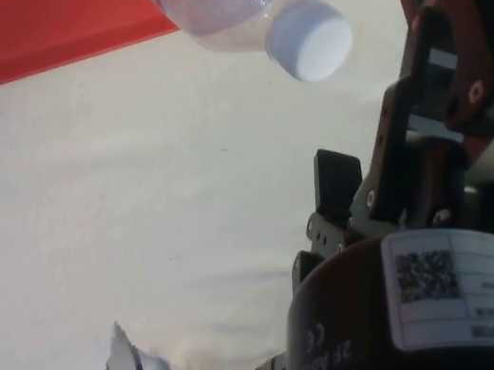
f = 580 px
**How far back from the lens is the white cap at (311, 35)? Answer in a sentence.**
It's about 22.4 cm away.

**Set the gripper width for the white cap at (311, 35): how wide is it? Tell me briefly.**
Somewhere near 3.3 cm.

